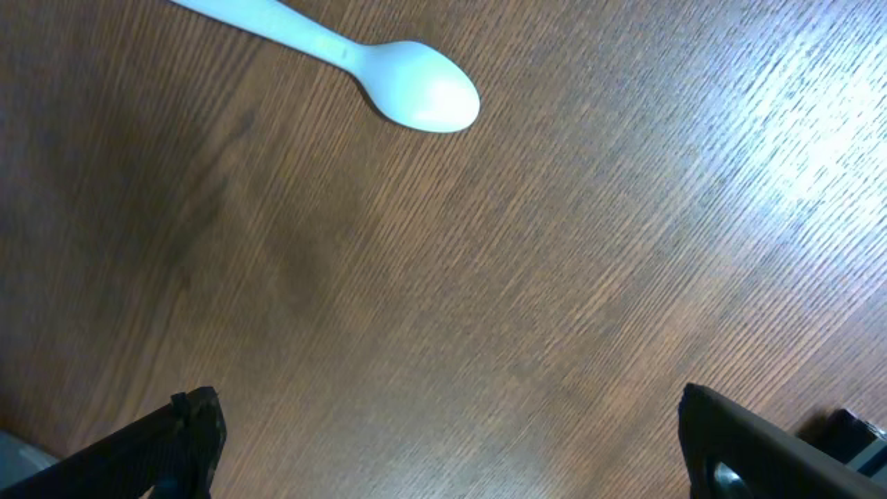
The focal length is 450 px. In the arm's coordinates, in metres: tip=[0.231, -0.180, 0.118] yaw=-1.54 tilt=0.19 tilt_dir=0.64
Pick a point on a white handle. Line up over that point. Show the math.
White handle: pixel (334, 53)
Where the gripper would land: (470, 249)
Offset right in the picture ≈ -0.060 m
Offset up in the picture ≈ 0.089 m
Picture right, in the arm's axes = (cos(yaw), sin(yaw)) = (cos(-1.54), sin(-1.54)) = (0.031, -1.000)
Picture up, in the arm's axes = (-sin(yaw), cos(yaw)) = (1.000, 0.031)
Move = offset right × picture right + offset up × picture up = -0.060 × (0.031, -1.000) + 0.089 × (1.000, 0.031) = (0.087, 0.063) m
Goal = tip + move = (0.231, -0.180) + (0.087, 0.063) = (0.318, -0.117) m
Distance to move = √(0.087² + 0.063²) = 0.107 m
Lined up to begin with (within 0.02 m)? 0.107 ≥ 0.02, so no
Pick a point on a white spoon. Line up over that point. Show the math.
White spoon: pixel (420, 89)
Where the gripper would land: (470, 249)
Offset right in the picture ≈ -0.022 m
Offset up in the picture ≈ 0.073 m
Picture right, in the arm's axes = (cos(yaw), sin(yaw)) = (cos(-1.54), sin(-1.54)) = (0.031, -1.000)
Picture up, in the arm's axes = (-sin(yaw), cos(yaw)) = (1.000, 0.031)
Move = offset right × picture right + offset up × picture up = -0.022 × (0.031, -1.000) + 0.073 × (1.000, 0.031) = (0.072, 0.024) m
Goal = tip + move = (0.231, -0.180) + (0.072, 0.024) = (0.303, -0.156) m
Distance to move = √(0.072² + 0.024²) = 0.076 m
Lined up to begin with (within 0.02 m)? 0.076 ≥ 0.02, so no
